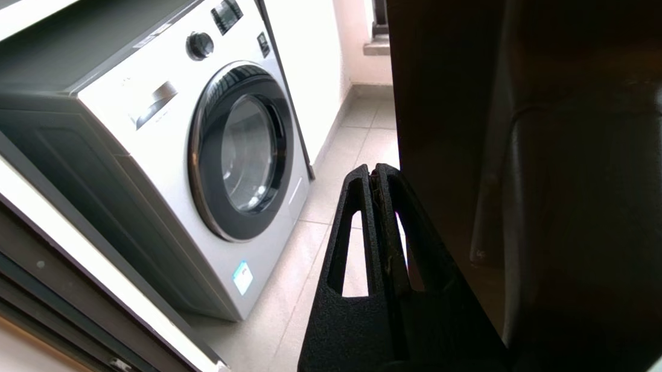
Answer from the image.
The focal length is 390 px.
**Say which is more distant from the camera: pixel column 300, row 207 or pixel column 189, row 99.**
pixel column 300, row 207

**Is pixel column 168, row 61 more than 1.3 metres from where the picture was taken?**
no

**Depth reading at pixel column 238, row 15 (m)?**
around 1.01 metres

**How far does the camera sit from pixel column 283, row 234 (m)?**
around 1.35 metres

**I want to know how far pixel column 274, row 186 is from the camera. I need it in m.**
around 1.22 metres

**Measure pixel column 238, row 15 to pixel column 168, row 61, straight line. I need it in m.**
around 0.28 metres

